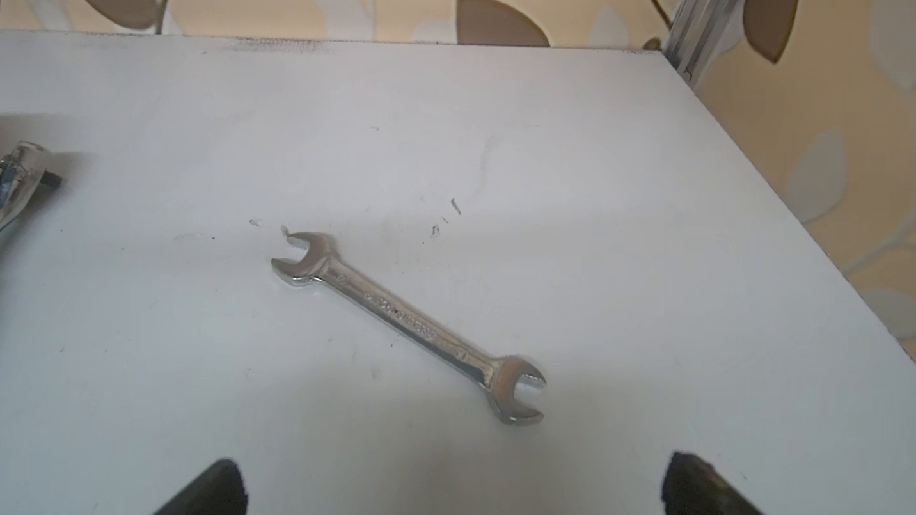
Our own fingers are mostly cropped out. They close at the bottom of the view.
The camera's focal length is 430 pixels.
the wrench located at x=496, y=372 distance from lens: 0.187 meters.
the wrench located at x=496, y=372 L/R of the jaws: Right.
